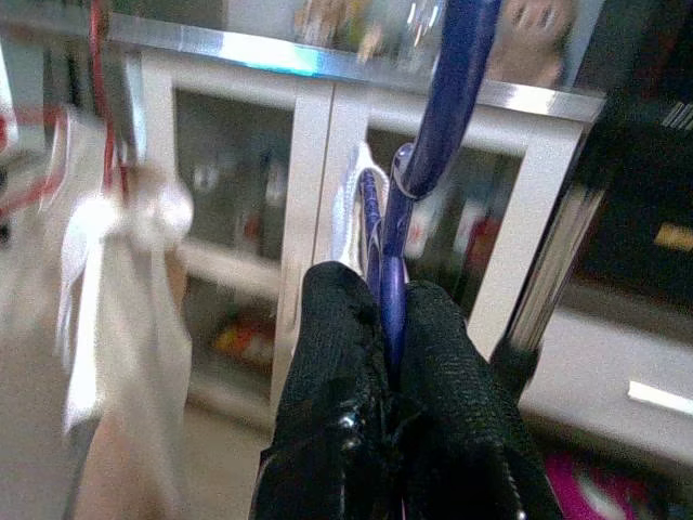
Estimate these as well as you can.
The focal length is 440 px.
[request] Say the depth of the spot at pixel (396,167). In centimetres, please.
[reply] About 7.2 centimetres.
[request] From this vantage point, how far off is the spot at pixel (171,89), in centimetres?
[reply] Estimated at 73.5 centimetres.
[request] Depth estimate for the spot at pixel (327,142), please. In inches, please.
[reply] The depth is 27.7 inches.
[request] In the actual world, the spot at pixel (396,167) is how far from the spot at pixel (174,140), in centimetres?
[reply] The distance is about 80.3 centimetres.
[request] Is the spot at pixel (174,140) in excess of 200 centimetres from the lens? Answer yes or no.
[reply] no
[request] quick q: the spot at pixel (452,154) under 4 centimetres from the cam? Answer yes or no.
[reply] no
